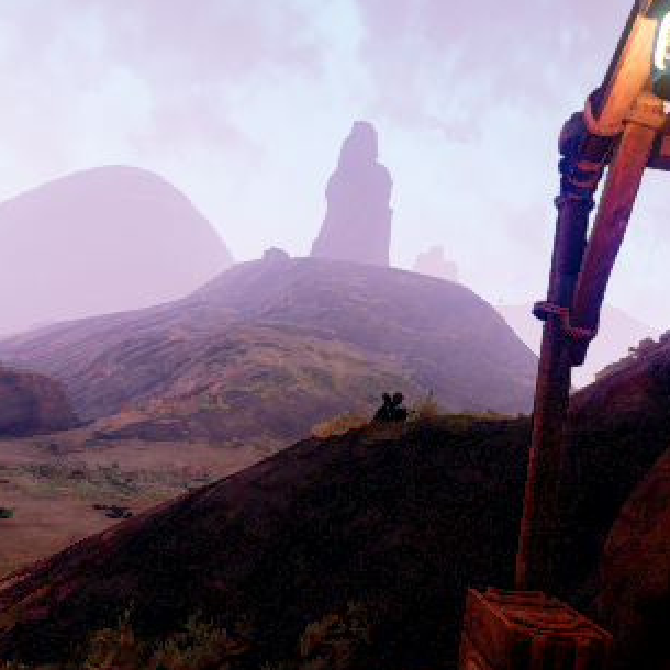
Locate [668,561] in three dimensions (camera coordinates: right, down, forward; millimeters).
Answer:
(2396, 1625, 4733)

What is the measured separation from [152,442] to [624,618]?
109 feet

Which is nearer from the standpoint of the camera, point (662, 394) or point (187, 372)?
point (662, 394)

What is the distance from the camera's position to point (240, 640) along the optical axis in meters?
6.69

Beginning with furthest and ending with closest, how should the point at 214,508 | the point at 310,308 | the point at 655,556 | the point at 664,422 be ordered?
the point at 310,308
the point at 214,508
the point at 664,422
the point at 655,556

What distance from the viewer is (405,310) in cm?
7943

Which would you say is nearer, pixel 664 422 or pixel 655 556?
pixel 655 556

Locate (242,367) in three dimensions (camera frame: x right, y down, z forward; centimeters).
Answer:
(-571, 213, 4966)

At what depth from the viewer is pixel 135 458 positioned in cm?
3265

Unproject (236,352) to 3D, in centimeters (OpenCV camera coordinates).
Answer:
(-678, 120, 5479)

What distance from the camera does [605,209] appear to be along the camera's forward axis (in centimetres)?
437

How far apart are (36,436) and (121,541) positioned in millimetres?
30937

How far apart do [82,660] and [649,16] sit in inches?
265

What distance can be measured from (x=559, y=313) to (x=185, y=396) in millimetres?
41208

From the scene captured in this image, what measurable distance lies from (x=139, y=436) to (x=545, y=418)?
33.4 meters

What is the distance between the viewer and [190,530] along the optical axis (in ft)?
26.0

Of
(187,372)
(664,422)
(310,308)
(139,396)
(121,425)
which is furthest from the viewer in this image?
(310,308)

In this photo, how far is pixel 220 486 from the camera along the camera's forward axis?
8.55 m

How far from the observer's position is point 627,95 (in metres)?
3.72

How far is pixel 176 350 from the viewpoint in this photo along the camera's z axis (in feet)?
204

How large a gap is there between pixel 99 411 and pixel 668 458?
5627cm

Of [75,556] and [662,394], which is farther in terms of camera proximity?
[75,556]

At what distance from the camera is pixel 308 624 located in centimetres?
648
